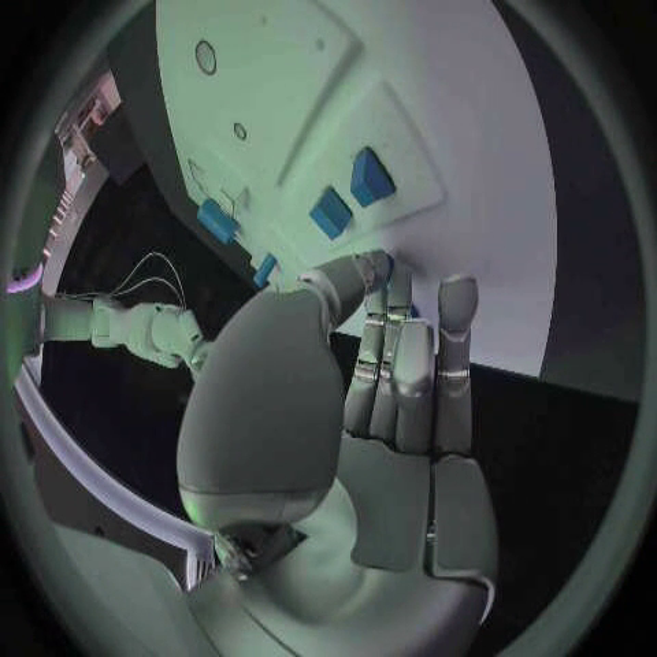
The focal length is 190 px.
The camera sees the spot at pixel [482, 245] at a depth of 7.8cm.
The distance between the lens and the spot at pixel [284, 138] is 8.6cm.
The estimated depth of the spot at pixel [182, 245] from the camera is 48.3cm.
Between the spot at pixel [289, 182] and the spot at pixel [340, 175], the more distant from the lens is the spot at pixel [289, 182].
